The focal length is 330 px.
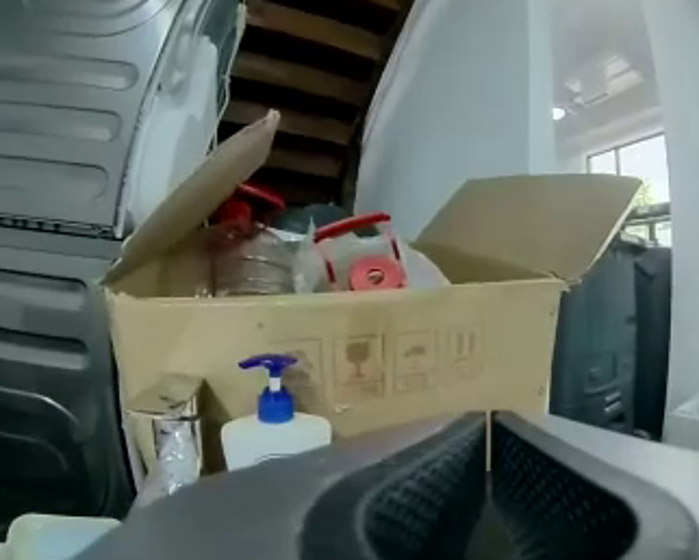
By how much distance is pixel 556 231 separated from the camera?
0.47 m

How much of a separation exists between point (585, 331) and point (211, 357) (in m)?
0.97

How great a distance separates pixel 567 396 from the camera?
2.668 ft

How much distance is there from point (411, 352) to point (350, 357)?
0.208ft

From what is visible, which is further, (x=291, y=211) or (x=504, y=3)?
(x=291, y=211)

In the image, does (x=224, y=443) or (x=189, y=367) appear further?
(x=189, y=367)

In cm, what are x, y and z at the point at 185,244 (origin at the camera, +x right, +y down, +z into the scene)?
(-32.8, -6.5, 67.5)

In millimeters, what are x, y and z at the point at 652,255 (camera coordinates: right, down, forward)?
(1255, -81, 980)

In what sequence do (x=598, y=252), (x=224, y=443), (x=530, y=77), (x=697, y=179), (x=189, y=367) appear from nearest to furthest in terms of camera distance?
1. (x=224, y=443)
2. (x=189, y=367)
3. (x=598, y=252)
4. (x=530, y=77)
5. (x=697, y=179)

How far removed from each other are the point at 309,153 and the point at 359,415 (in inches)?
79.12

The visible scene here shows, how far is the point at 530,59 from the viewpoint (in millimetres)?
644

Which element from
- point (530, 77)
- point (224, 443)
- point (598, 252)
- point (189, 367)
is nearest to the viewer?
point (224, 443)

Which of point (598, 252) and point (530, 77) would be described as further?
point (530, 77)

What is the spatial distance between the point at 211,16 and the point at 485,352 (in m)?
0.91

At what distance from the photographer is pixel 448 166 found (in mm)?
1058

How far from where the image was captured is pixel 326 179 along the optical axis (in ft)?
7.18

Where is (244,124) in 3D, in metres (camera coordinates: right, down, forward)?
(-0.635, -0.844, 1.821)

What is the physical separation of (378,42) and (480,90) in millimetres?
897

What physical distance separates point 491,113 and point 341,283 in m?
0.73

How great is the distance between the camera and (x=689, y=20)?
2.006 feet

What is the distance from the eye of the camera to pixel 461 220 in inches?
29.78

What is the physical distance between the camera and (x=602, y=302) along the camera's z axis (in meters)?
0.84

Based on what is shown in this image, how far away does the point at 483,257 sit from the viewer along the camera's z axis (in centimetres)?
58.6
